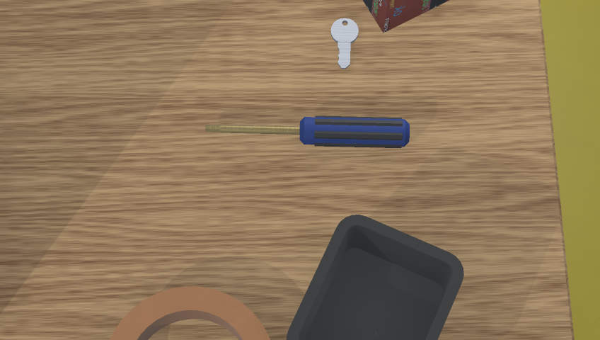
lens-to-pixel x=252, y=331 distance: 76.8 cm.
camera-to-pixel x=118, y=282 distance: 80.4 cm.
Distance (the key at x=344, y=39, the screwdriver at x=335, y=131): 7.7 cm.
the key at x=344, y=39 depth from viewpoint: 86.1 cm.
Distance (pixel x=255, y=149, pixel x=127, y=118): 9.0 cm.
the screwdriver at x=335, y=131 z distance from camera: 82.0 cm.
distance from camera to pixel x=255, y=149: 83.6 cm.
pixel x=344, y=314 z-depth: 79.4 cm.
